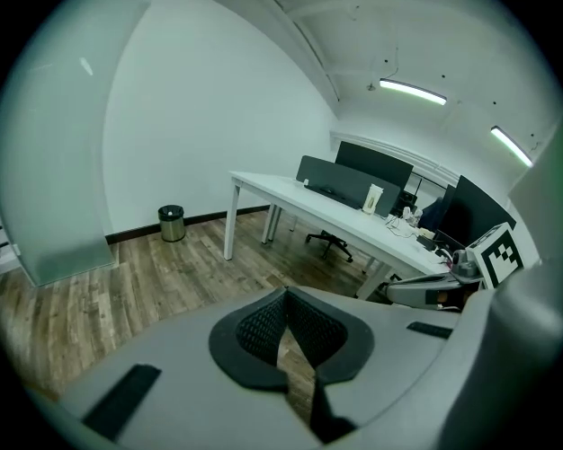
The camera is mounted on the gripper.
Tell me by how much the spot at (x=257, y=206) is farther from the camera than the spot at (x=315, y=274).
About 0.90m further away.
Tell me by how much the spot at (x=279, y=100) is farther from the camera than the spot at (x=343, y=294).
About 0.34m further away.
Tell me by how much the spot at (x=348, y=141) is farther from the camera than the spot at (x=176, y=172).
About 1.86m further away.
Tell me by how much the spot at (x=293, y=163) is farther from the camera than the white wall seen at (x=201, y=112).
About 1.43m further away.
